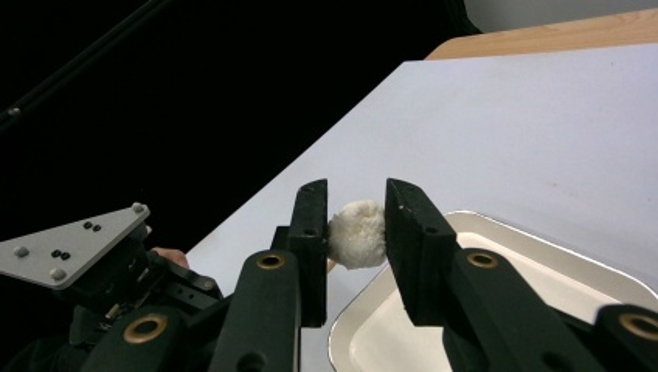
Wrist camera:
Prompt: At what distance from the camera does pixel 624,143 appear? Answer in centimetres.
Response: Approx. 24.0 cm.

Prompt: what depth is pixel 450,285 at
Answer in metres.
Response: Approx. 0.069 m.

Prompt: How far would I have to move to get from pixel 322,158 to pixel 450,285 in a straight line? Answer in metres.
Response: Approx. 0.451 m.

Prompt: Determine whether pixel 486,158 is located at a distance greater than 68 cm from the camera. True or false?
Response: False.

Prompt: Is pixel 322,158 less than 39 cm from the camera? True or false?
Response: False.

